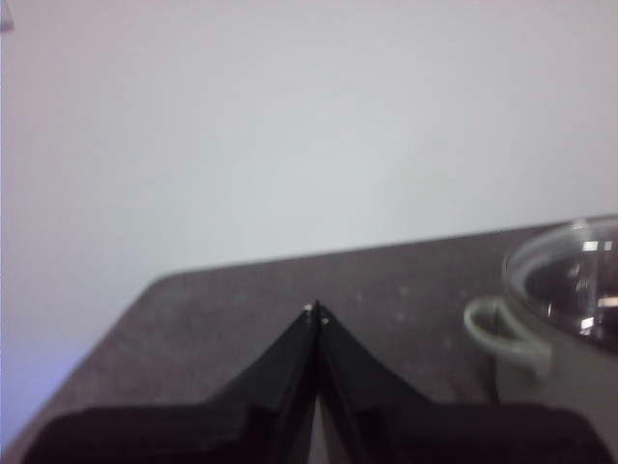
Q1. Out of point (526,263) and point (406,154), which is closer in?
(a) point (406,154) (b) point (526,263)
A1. b

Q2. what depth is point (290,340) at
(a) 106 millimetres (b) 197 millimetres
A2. a

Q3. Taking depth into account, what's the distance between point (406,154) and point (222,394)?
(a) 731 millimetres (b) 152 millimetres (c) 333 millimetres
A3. a

